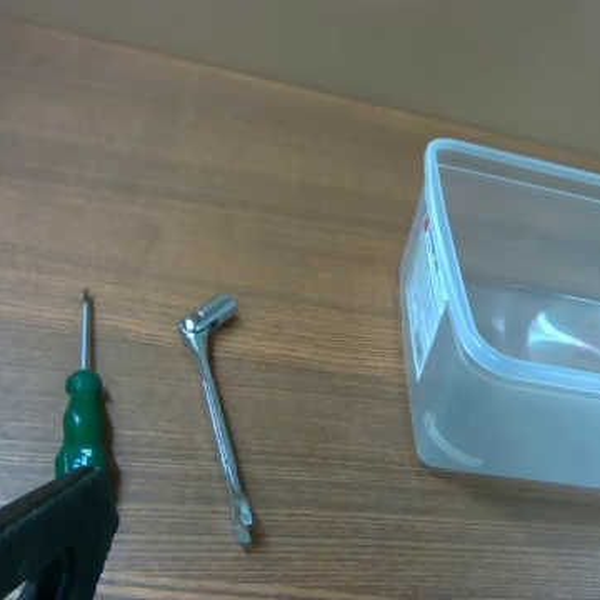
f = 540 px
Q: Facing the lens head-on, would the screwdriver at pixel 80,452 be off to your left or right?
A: right
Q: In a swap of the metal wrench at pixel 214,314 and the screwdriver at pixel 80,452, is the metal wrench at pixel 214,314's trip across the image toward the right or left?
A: left
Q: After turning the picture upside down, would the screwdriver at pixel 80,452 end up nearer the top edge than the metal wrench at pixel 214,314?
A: yes
